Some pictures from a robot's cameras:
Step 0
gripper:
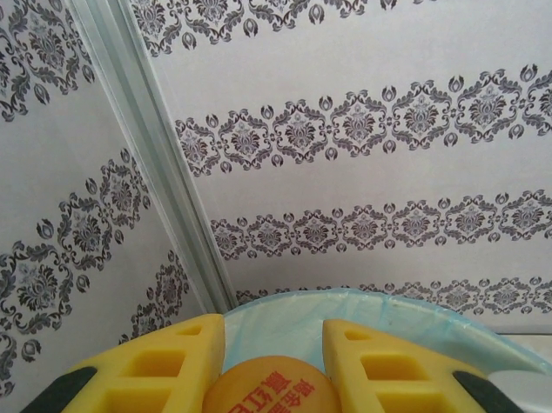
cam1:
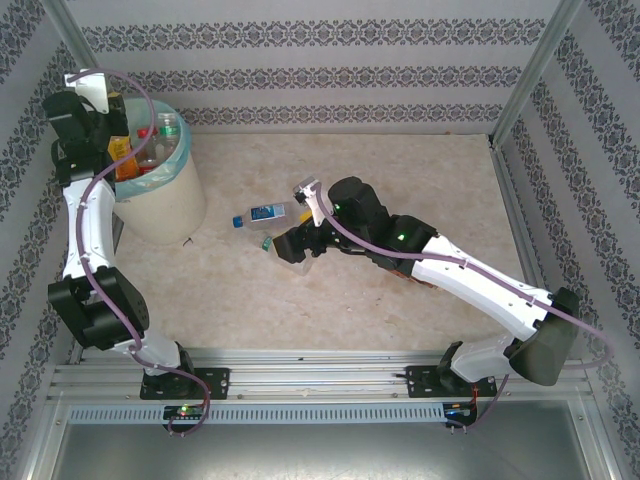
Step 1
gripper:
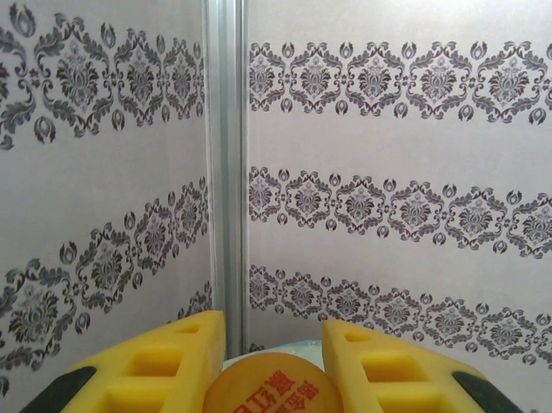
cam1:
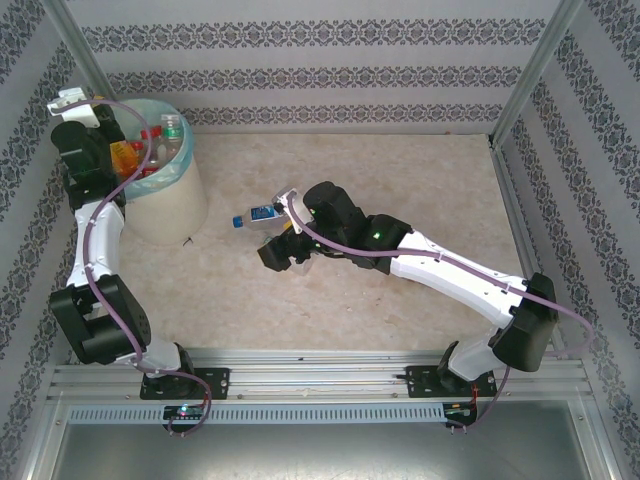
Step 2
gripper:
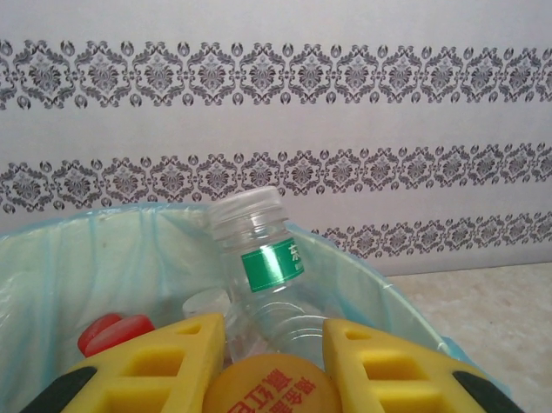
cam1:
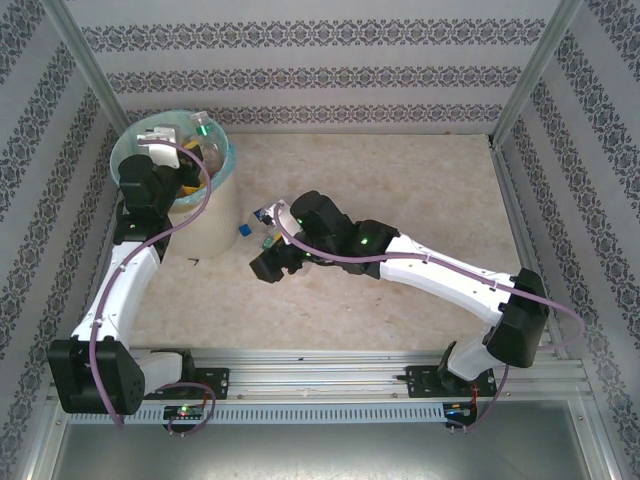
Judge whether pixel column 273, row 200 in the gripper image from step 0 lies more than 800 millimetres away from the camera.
no
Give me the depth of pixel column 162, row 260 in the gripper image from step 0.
I'd say 390 millimetres.
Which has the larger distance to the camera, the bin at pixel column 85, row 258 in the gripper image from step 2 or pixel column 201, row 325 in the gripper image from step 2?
The bin at pixel column 85, row 258 in the gripper image from step 2 is deeper.
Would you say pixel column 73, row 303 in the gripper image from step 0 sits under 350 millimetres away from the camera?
yes
